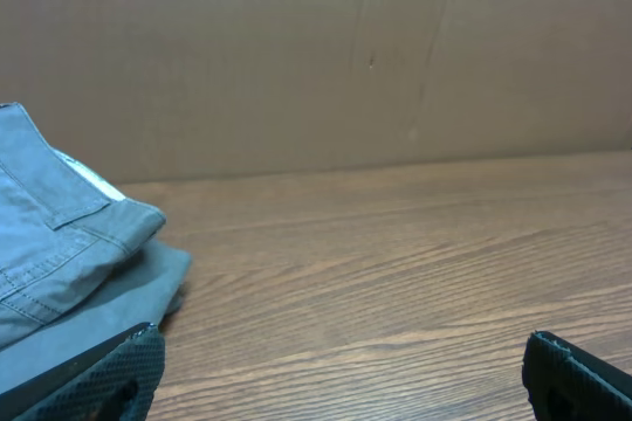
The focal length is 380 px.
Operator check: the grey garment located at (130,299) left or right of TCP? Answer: left
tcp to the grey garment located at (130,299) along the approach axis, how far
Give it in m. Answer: 0.156 metres
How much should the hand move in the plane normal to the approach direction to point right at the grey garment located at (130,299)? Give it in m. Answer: 0.163 metres left; 0.114 metres down
